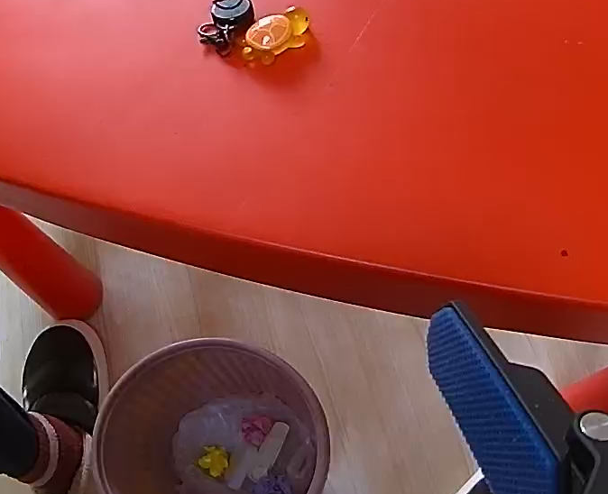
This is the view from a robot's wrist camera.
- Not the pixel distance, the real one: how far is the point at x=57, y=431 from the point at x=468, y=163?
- 51.9 cm.
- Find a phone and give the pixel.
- I don't see the phone anywhere in the frame.
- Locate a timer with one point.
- I can't answer that: there isn't a timer in the photo.
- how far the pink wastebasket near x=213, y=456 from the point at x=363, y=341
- 23.3 cm.
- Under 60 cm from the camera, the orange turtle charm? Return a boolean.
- True
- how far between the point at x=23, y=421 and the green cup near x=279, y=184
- This photo doesn't show any green cup.
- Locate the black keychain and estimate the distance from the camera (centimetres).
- x=229, y=19, 29.0 cm
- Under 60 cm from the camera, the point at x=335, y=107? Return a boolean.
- True
